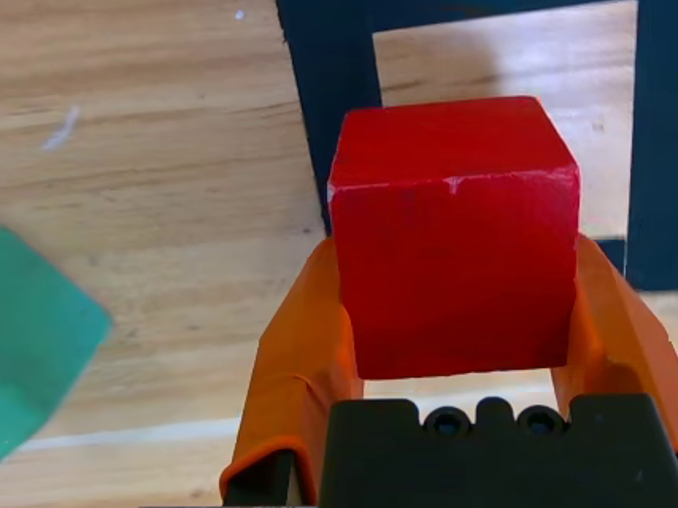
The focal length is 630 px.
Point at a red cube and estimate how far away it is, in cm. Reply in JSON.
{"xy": [454, 197], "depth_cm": 10.2}
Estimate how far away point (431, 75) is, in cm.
15.1
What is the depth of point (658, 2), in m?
0.146
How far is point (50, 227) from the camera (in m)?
0.164
